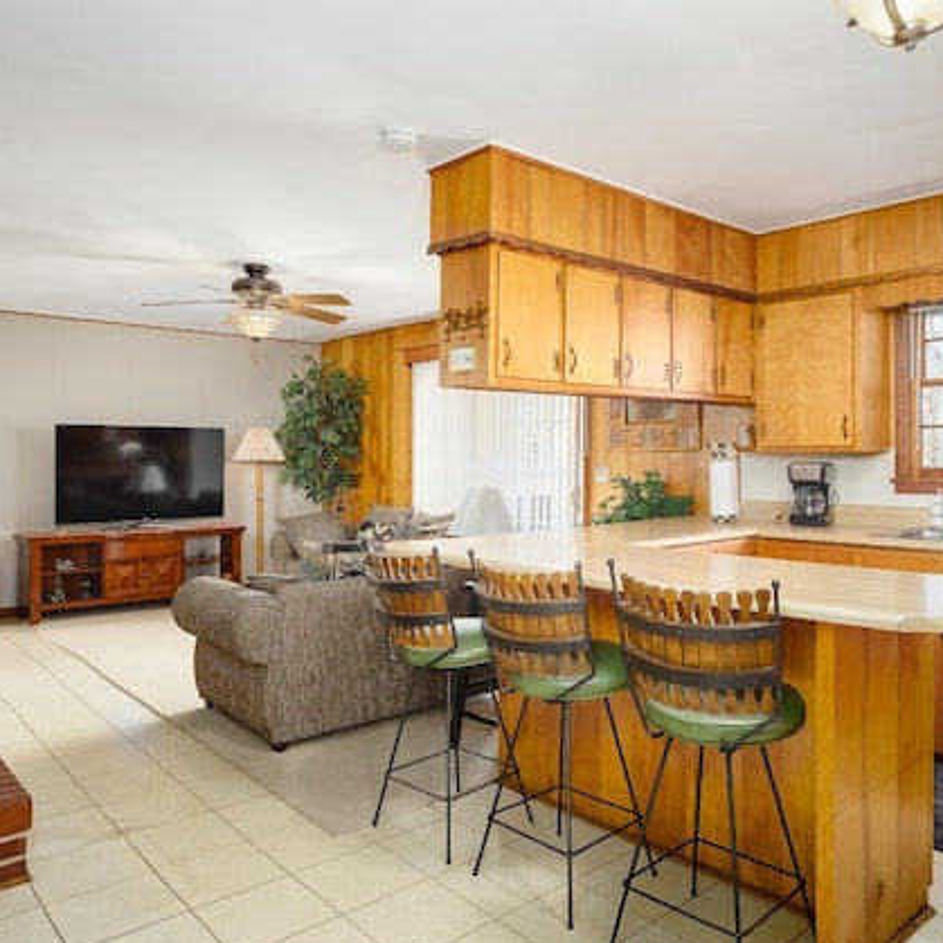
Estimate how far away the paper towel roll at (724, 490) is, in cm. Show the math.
Edges: (723, 458), (724, 521)
Real size ≈ 35.0 cm
Apparent size = √((724 - 723)² + (521 - 458)²) = 63 px
Focal length ≈ 840 px
Distance = focal length × real size / apparent size = 840 × 35.0 / 63 = 466.7 cm
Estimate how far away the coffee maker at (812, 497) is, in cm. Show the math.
Edges: (809, 460), (809, 526)
Real size ≈ 35.2 cm
Apparent size = 526 - 460 = 66 px
Distance = focal length × real size / apparent size = 840 × 35.2 / 66 = 448.0 cm
